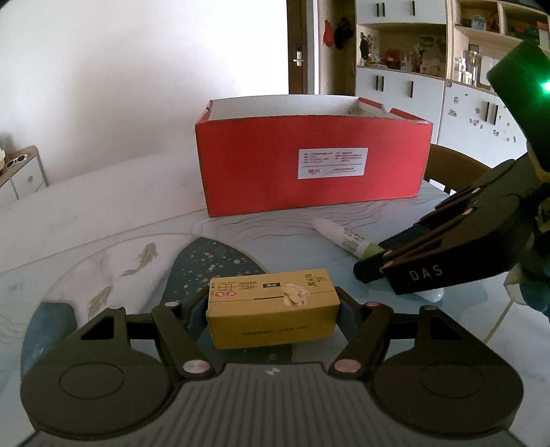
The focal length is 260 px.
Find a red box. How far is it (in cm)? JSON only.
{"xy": [310, 172], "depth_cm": 25.9}
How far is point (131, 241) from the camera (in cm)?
24.5
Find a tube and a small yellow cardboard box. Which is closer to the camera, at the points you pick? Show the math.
Tube: at (344, 237), depth ~ 22.0 cm
Small yellow cardboard box: at (271, 310), depth ~ 11.3 cm
Comparison: 11.3 < 22.0
Closer: small yellow cardboard box
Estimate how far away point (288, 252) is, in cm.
22.6
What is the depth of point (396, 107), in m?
1.756
